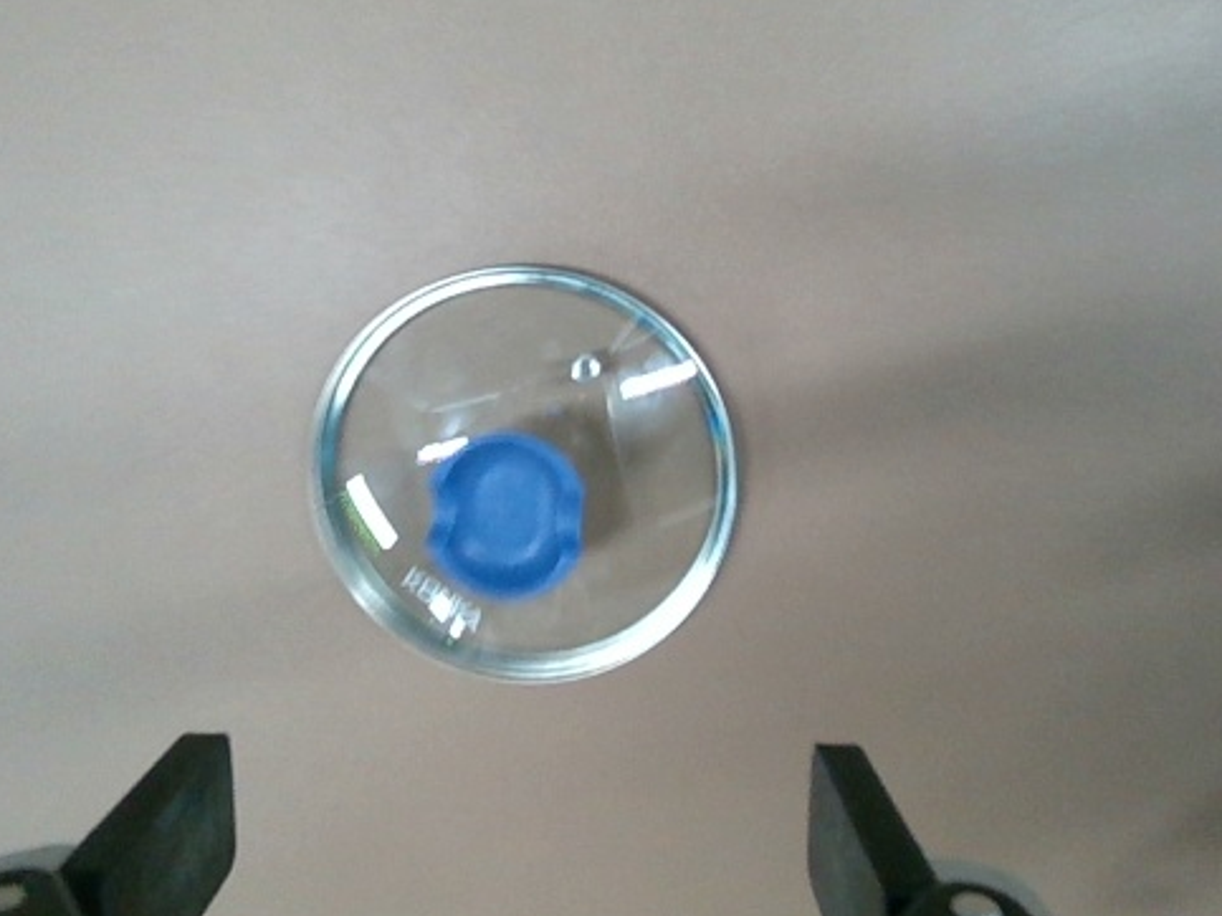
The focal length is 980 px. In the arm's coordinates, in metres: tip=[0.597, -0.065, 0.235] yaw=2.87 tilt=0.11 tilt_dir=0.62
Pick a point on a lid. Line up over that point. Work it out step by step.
Lid: pixel (628, 446)
Going straight down, the gripper lands at: (601, 477)
Gap right in the picture ≈ 0.011 m
Gap up in the picture ≈ 0.013 m
Picture right, in the arm's axes = (cos(yaw), sin(yaw)) = (cos(2.87), sin(2.87)) = (-0.963, 0.268)
Picture up, in the arm's axes = (-sin(yaw), cos(yaw)) = (-0.268, -0.963)
Move = gap right * picture right + gap up * picture up = 0.011 * (-0.963, 0.268) + 0.013 * (-0.268, -0.963) = (-0.014, -0.010) m
New position = tip + move = (0.597, -0.065) + (-0.014, -0.010) = (0.583, -0.075) m
Distance to move = sqrt((-0.014)^2 + (-0.010)^2) = 0.017 m
Lined up before moving (within 0.02 m)? 0.017 < 0.02, so yes
